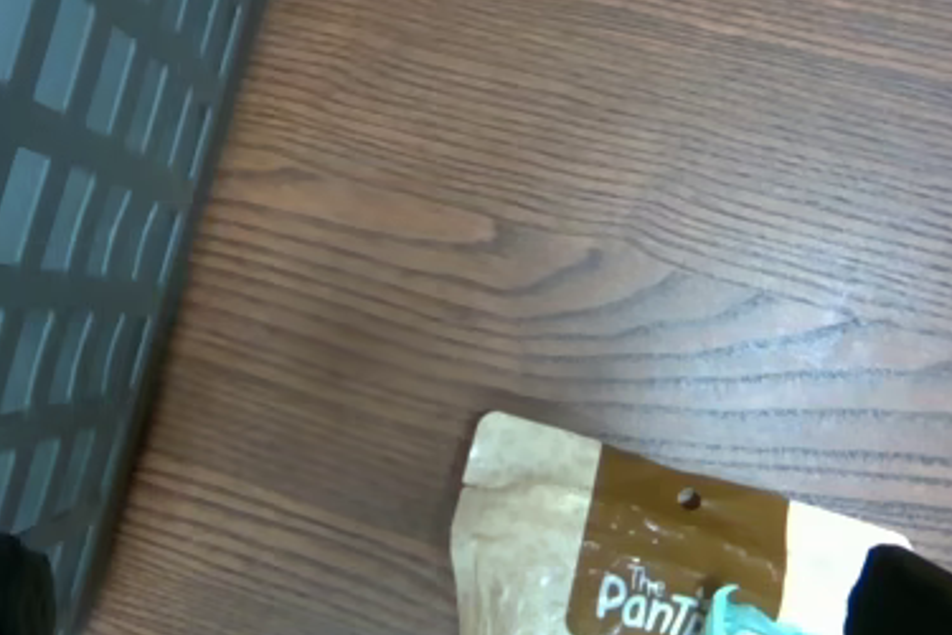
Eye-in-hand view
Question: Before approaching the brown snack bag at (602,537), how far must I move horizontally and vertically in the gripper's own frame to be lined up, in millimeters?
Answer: Go 54 mm to the right and 118 mm down.

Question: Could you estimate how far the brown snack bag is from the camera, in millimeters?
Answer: About 271 mm from the camera.

